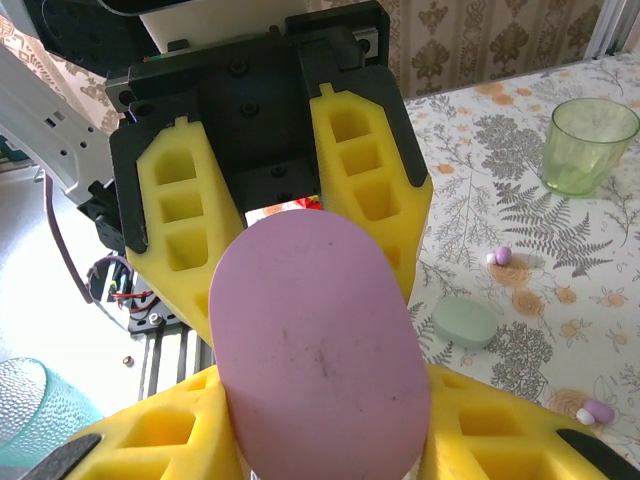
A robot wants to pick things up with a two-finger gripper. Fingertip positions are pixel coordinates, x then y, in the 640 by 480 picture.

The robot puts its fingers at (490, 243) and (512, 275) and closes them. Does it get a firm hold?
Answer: Yes

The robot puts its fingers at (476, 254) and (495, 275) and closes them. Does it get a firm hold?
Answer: No

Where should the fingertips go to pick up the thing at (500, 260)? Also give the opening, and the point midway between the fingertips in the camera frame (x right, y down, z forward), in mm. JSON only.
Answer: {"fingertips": [[493, 246], [506, 272]], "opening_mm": 36, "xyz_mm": [194, 22, 426]}

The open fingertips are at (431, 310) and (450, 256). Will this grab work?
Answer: No

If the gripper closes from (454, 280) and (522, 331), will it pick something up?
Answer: No

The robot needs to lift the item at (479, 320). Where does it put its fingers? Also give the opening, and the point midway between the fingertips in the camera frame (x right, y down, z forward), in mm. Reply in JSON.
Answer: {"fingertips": [[452, 359], [471, 297]], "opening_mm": 72, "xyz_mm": [137, 86, 382]}

